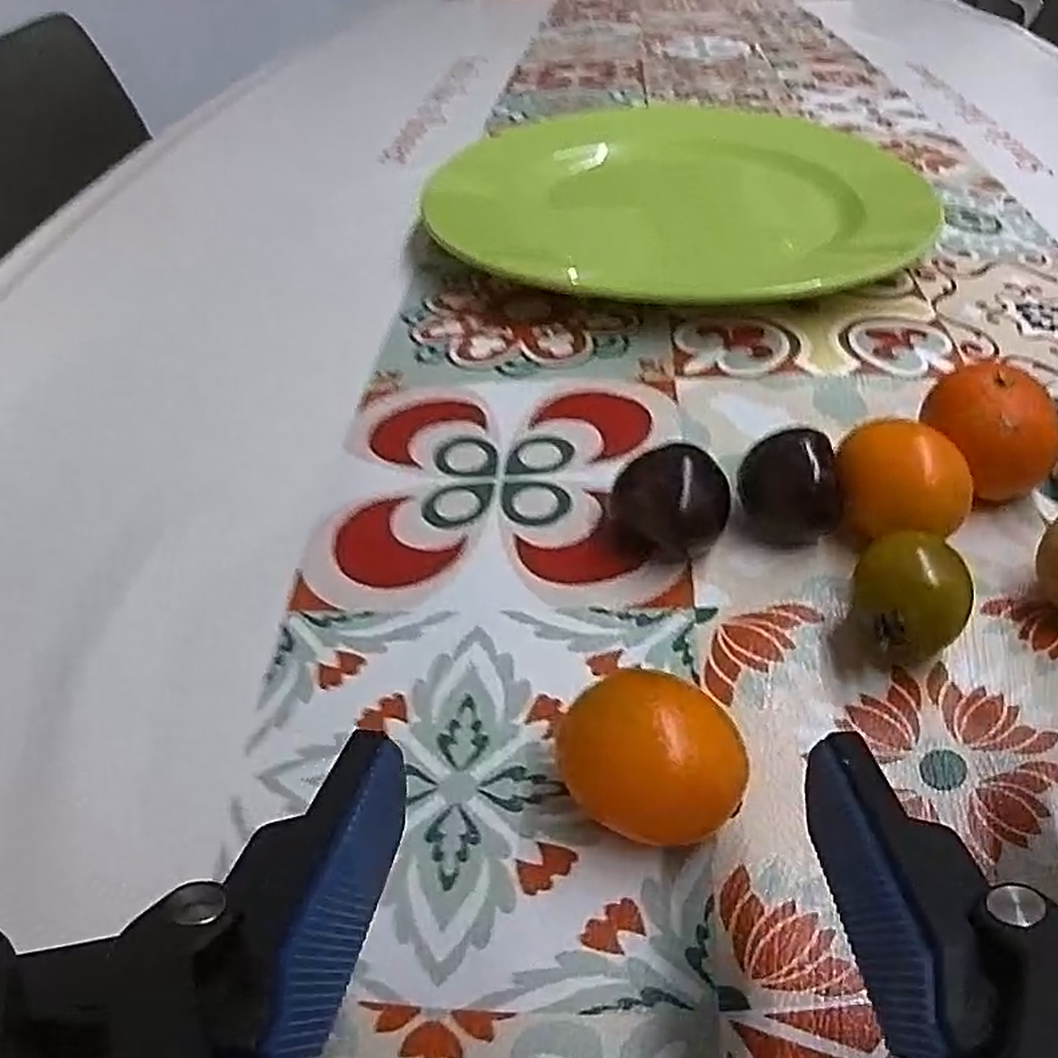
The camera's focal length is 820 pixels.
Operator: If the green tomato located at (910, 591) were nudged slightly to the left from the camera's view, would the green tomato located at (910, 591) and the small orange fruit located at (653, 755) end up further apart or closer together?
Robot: closer together
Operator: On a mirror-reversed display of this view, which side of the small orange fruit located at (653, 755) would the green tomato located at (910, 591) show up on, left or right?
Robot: left
